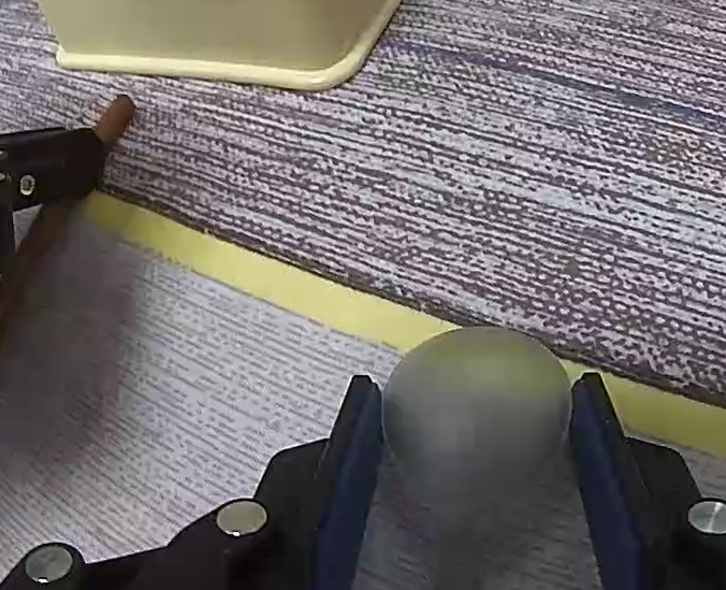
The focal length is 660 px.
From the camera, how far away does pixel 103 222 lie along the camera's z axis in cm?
17.9

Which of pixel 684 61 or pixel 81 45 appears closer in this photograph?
pixel 684 61

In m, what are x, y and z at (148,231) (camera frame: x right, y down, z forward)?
(-0.059, -0.016, 0.174)

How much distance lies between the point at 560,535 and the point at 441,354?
41mm

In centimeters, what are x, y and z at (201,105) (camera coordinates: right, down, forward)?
(-5.2, -5.8, 19.8)

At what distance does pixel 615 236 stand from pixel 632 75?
6.1cm

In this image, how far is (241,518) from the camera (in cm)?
8.4

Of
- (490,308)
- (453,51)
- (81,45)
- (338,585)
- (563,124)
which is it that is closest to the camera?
(338,585)

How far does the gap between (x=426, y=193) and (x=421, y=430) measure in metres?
0.070

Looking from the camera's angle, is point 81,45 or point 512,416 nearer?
point 512,416

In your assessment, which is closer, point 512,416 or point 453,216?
point 512,416

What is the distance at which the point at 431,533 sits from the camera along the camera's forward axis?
0.120 meters

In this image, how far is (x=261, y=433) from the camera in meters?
0.137

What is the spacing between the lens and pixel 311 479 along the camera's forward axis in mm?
95

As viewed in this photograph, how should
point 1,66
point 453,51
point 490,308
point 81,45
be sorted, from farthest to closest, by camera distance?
1. point 1,66
2. point 81,45
3. point 453,51
4. point 490,308

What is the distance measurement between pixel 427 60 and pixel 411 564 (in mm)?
144

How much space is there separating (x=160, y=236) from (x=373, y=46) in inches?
3.54

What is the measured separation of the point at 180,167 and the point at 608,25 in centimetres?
14.0

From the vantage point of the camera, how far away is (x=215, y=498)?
0.430 ft

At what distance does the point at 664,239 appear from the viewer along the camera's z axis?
0.144 metres

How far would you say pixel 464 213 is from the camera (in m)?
0.159

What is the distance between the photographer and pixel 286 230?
0.543ft

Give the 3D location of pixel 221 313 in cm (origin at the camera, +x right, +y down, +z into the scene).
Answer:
(-3.4, 0.5, 15.6)
